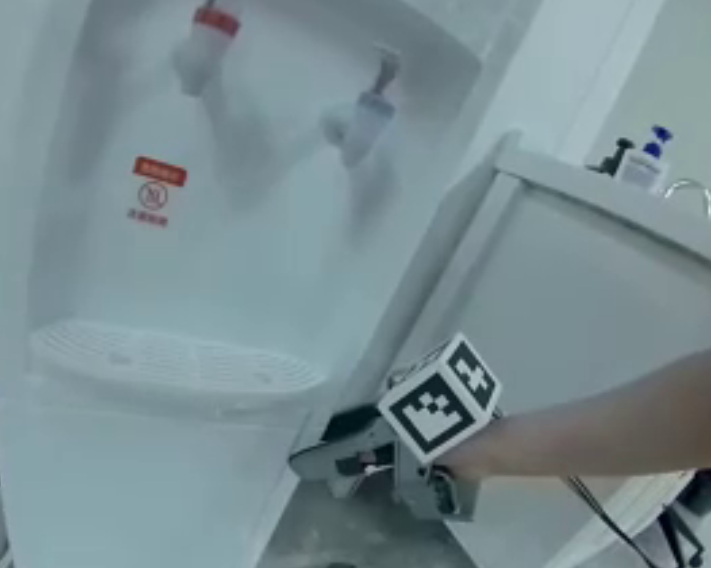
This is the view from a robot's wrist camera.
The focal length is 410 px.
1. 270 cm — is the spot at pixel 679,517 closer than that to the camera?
Yep
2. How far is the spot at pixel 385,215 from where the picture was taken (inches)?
Looks like 13.8 in.
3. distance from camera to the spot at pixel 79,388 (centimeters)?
Around 25.3 cm.
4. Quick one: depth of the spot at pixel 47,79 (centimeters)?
Estimated at 20.1 cm.
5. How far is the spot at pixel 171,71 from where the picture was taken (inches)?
Looks like 9.8 in.
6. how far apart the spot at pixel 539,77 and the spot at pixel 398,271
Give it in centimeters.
They're about 57.9 cm apart.
